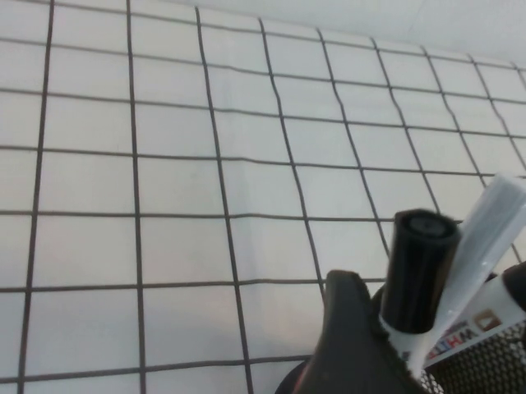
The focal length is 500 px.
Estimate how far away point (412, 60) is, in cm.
40.8
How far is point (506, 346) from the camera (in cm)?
18.0
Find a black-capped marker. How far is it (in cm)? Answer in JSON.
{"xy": [417, 271], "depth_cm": 12.2}
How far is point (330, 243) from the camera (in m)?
0.283
